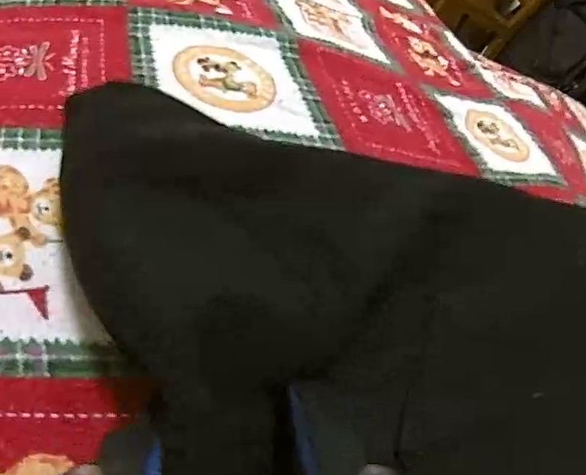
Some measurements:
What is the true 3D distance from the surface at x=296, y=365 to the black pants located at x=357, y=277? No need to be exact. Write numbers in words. thirty-seven millimetres
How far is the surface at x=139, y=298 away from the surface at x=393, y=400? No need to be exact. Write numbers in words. seventy-nine millimetres
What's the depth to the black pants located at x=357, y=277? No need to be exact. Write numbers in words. one hundred forty-four millimetres
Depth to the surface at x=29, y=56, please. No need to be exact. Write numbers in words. one hundred seventy-five millimetres
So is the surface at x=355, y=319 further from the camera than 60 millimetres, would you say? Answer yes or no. yes
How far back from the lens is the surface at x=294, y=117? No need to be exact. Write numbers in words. two hundred fifteen millimetres
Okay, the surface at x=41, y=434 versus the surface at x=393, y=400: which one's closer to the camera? the surface at x=41, y=434
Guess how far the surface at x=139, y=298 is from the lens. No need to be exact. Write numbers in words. one hundred fourteen millimetres
